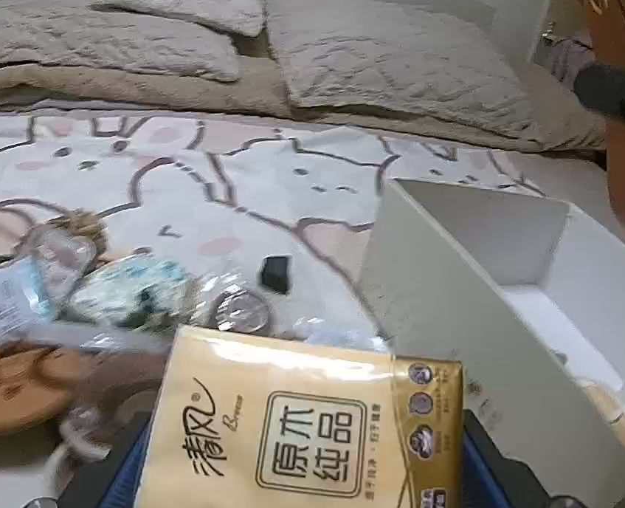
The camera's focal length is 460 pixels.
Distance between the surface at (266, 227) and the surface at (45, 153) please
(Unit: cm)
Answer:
About 34.0 centimetres.
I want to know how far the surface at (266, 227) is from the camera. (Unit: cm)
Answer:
About 48.1 centimetres.
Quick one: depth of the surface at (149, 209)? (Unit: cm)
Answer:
About 46.9 centimetres.
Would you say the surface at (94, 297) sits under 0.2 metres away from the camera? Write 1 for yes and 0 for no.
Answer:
0
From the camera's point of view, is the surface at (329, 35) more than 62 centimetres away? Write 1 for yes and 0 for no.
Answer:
1
